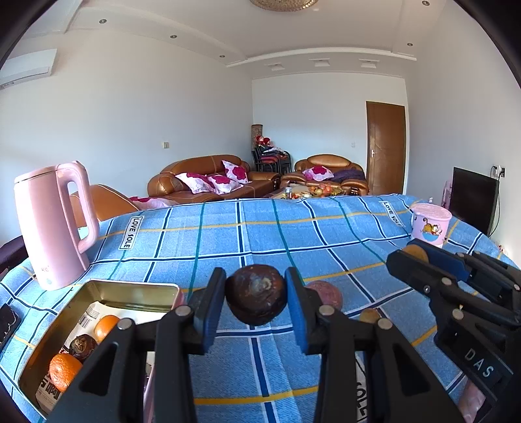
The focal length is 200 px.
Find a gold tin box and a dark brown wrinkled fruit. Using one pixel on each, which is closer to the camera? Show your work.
Gold tin box: pixel (137, 291), depth ≈ 20.0 cm
Dark brown wrinkled fruit: pixel (256, 294), depth ≈ 10.5 cm
Compare the depths: 10.5 < 20.0
Closer: dark brown wrinkled fruit
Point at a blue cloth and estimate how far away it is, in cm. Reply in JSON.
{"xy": [260, 234], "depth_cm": 37.1}
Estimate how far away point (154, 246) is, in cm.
34.2
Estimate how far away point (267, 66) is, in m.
3.17
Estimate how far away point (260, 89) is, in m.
3.95
